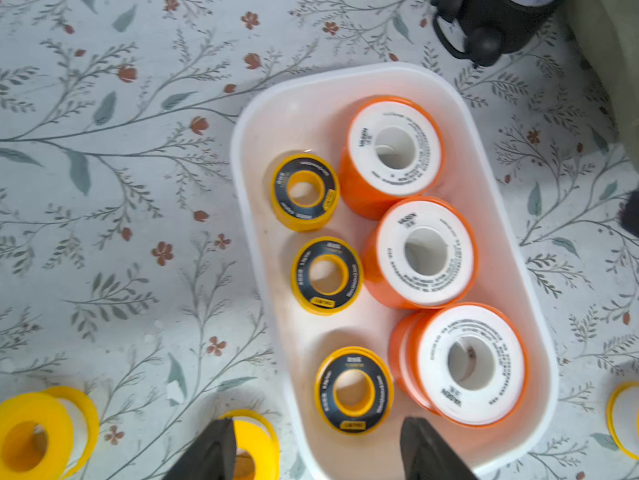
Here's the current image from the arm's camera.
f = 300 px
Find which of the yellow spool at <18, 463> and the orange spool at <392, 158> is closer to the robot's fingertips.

orange spool

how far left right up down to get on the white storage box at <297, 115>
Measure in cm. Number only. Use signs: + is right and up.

[-2.1, +8.0]

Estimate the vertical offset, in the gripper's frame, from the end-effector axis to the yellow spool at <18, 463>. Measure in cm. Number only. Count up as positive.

-10.0

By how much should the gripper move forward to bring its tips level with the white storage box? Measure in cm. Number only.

17.9

